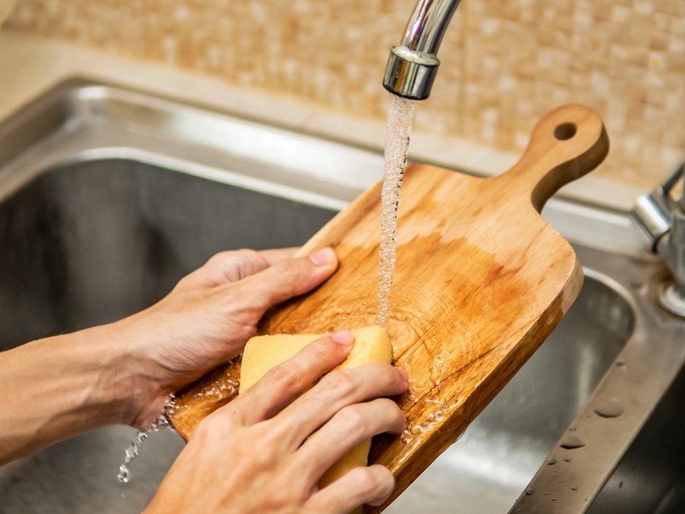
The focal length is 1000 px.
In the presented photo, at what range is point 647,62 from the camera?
0.95 metres

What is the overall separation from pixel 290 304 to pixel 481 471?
29 centimetres

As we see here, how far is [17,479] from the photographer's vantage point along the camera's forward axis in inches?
39.9

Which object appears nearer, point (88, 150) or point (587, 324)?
point (587, 324)

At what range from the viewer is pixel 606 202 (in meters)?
1.00

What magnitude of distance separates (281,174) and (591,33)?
358mm

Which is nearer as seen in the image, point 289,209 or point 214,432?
point 214,432

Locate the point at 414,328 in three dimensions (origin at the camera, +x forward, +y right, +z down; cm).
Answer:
(77, 6, 6)

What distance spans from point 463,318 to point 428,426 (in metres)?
0.10

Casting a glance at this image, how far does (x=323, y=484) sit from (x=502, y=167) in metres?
0.50

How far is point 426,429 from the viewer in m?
0.69

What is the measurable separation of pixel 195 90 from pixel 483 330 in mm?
604

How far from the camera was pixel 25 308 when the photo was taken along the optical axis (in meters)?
1.10

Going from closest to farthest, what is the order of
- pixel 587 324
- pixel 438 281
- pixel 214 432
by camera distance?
pixel 214 432
pixel 438 281
pixel 587 324

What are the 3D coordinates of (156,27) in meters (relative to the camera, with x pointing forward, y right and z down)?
(1.21, -0.22, -0.28)

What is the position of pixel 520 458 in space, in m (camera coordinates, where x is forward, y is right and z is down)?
(0.98, 0.18, 0.20)

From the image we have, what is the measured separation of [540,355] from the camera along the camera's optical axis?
0.96m

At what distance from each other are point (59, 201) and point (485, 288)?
580 mm

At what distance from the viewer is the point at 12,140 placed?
3.74ft

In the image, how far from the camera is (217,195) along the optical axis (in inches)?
43.4

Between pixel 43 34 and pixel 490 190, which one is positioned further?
pixel 43 34

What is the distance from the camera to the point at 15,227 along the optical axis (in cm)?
110

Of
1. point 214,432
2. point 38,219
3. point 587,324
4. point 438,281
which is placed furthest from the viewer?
point 38,219
